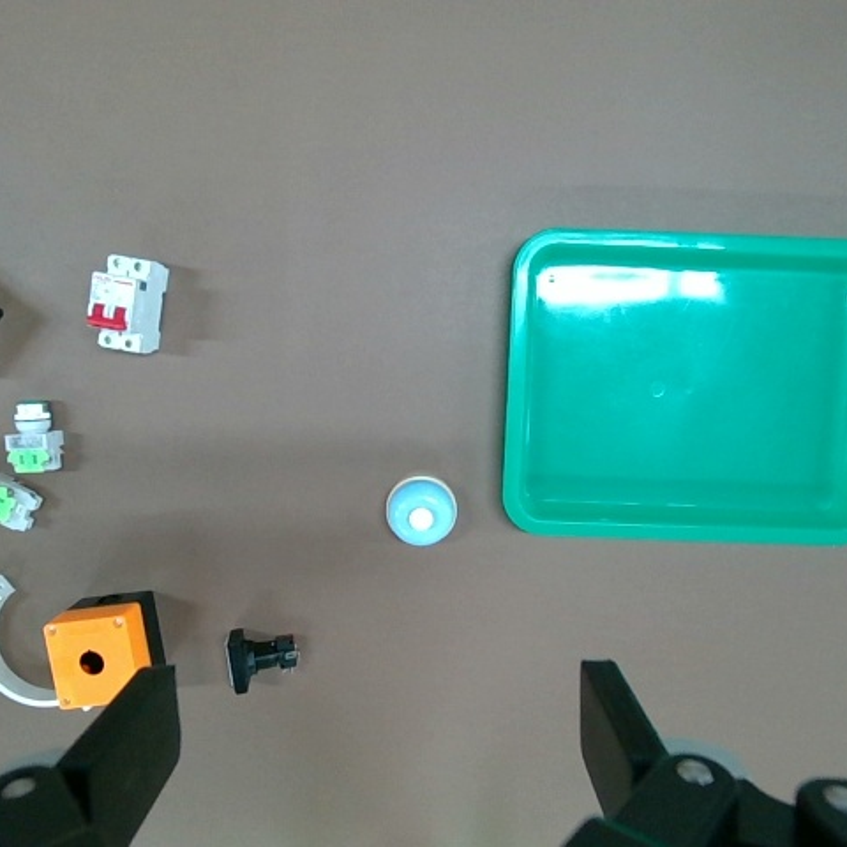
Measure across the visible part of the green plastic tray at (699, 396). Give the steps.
True size ≈ 26.1 cm
Edge pixels: (697, 539), (710, 235)
Size in the image = √((710 − 697)² + (539 − 235)²) = 304 px
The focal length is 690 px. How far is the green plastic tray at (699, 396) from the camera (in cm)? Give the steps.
Depth = focal length × true size ÷ size in the image = 690 × 26.1 ÷ 304 = 59.2 cm
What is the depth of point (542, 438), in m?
0.617
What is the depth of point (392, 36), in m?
0.578
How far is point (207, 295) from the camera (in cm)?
60.7
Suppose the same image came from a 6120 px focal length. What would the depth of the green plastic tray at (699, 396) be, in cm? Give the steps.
Depth = focal length × true size ÷ size in the image = 6120 × 26.1 ÷ 304 = 525.4 cm
